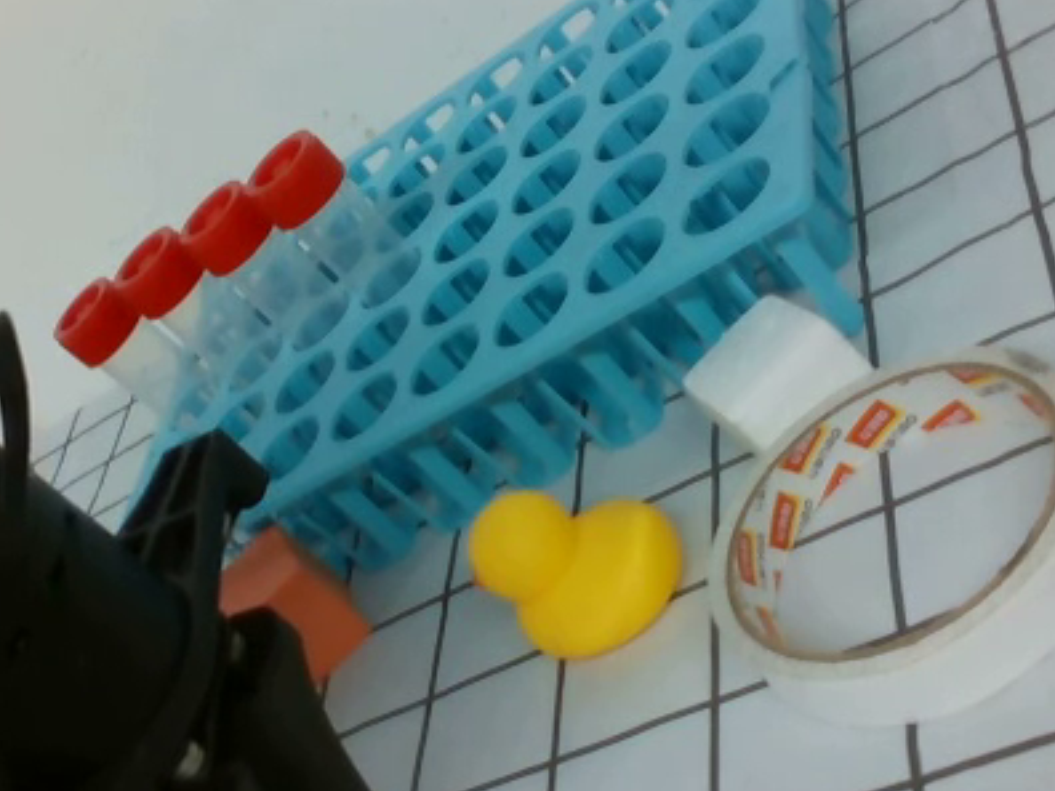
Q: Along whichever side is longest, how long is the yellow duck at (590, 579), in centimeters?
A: About 5.2cm
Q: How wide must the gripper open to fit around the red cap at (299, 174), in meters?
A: About 0.029m
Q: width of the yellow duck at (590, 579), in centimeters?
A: About 3.6cm
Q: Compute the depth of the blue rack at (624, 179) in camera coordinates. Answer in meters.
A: About 0.466m
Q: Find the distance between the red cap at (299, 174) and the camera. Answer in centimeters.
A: About 51.4cm
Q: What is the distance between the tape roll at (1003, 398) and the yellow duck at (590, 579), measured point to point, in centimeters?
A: About 10.6cm
